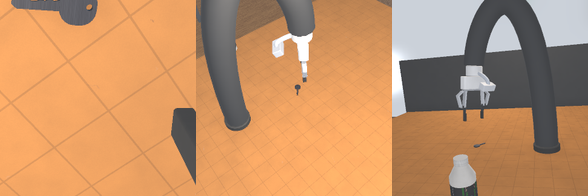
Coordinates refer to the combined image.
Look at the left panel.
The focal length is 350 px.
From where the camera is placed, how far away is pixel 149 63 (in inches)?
9.42

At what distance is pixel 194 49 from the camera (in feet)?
0.790

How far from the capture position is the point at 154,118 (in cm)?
26.1

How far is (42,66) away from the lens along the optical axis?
0.226m

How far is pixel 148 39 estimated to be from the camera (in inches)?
9.09

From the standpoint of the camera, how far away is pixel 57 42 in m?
0.220

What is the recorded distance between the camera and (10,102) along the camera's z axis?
23.4 cm

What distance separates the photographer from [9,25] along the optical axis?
0.209 meters

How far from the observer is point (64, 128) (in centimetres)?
25.1
